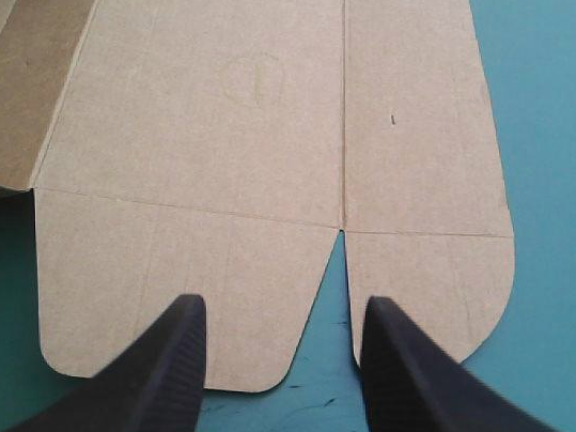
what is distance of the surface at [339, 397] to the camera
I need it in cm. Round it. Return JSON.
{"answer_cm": 28}
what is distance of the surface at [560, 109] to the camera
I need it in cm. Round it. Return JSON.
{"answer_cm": 37}
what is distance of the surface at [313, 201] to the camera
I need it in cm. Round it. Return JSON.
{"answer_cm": 33}
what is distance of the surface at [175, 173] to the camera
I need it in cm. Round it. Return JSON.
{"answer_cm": 33}
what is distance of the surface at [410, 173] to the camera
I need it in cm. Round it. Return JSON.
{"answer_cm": 34}
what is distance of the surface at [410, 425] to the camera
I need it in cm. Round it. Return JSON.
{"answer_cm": 9}
